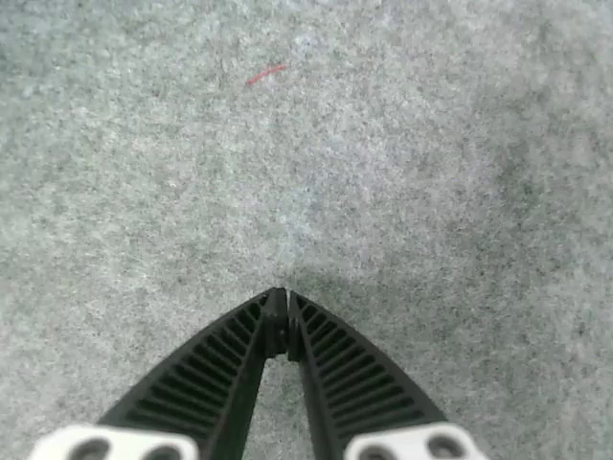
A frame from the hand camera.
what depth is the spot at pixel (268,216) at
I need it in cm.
about 14cm

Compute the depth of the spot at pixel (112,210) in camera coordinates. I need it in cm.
about 14cm

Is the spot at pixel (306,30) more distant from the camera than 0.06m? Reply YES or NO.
YES

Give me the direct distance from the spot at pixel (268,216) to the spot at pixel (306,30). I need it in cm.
about 7cm

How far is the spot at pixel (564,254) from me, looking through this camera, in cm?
about 15cm

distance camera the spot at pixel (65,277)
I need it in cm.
about 13cm

